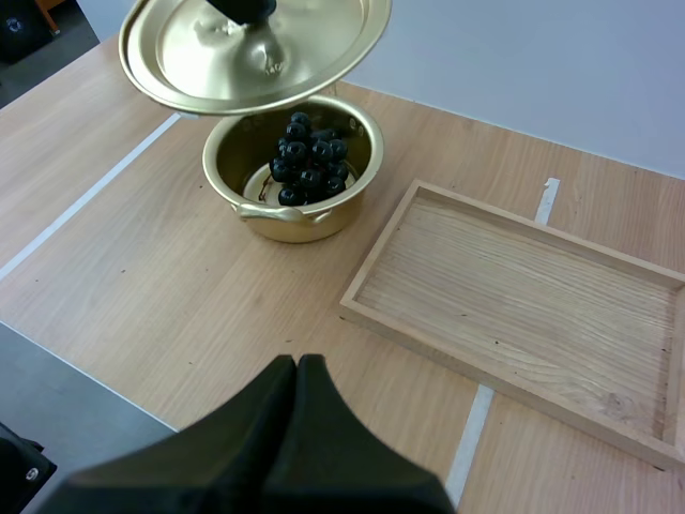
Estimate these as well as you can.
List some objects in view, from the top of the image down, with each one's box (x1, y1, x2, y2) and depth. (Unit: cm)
- gold pot: [203, 95, 383, 243], 42.5 cm
- wooden tray: [341, 182, 685, 469], 33.9 cm

